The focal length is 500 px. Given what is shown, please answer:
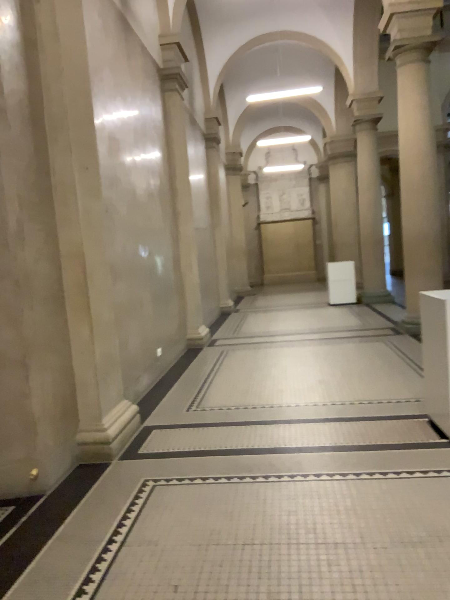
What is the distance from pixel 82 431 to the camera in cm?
370

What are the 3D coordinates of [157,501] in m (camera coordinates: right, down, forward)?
(-0.40, 1.20, 2.97)

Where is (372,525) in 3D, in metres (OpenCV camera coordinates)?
(0.74, 1.14, 2.53)

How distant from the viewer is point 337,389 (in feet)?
15.8

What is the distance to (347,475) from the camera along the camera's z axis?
310cm

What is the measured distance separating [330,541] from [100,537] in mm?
1181

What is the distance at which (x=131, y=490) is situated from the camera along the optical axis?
3.16 m

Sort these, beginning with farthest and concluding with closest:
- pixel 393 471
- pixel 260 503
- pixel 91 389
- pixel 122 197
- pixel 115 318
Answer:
pixel 122 197 > pixel 115 318 > pixel 91 389 > pixel 393 471 > pixel 260 503

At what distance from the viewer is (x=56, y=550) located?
2.54 meters

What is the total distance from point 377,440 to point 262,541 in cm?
145

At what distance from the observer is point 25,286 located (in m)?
3.17

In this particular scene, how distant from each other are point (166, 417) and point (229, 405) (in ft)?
1.93

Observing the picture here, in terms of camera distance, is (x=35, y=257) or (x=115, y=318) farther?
(x=115, y=318)

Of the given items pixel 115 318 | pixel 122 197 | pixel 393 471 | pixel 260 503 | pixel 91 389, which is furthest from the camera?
pixel 122 197

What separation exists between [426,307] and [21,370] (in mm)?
2898

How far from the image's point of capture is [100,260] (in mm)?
3926

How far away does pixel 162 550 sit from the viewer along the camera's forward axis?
2.47 meters

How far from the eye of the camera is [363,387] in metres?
4.81

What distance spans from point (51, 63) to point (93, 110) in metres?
0.52

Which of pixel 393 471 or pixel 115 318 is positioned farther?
pixel 115 318

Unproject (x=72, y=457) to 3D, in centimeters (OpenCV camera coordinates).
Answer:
(-110, 114, 362)

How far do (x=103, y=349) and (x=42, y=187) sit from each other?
4.17 feet
